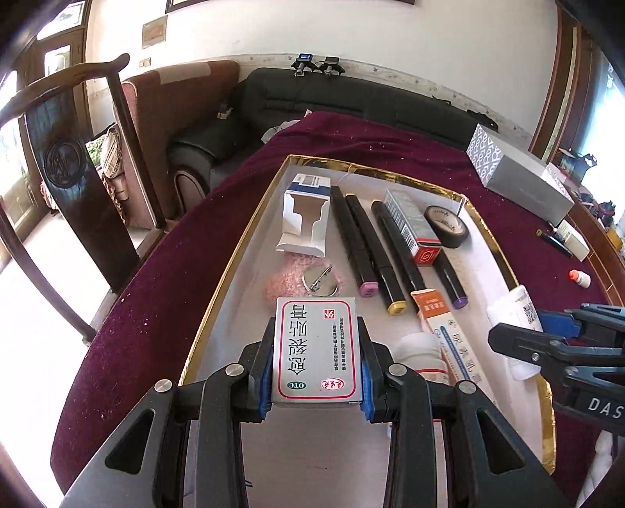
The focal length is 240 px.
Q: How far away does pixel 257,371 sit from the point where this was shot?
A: 7.6cm
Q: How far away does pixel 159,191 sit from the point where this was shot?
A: 104.5cm
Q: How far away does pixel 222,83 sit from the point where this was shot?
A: 110.6cm
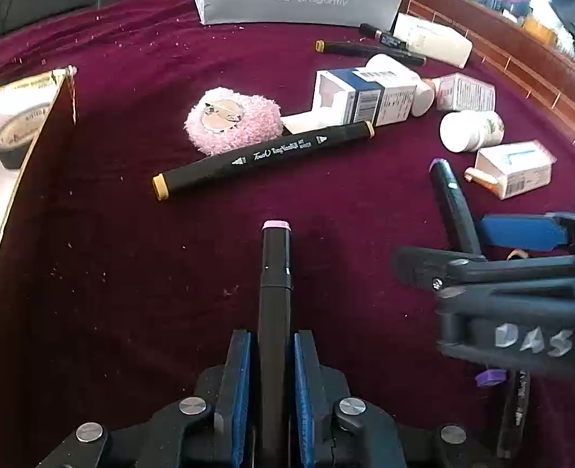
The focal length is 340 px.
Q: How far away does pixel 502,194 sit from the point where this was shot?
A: 21.5cm
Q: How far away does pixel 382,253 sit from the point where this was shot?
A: 17.0cm
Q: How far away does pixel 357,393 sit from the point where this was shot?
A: 12.3cm
